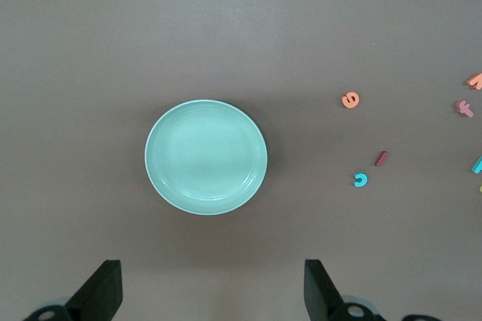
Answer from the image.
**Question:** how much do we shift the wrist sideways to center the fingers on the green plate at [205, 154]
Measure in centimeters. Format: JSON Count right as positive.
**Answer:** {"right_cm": -3.8}

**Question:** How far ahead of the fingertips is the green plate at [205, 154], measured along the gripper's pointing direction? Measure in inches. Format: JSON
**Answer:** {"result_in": 14.2}

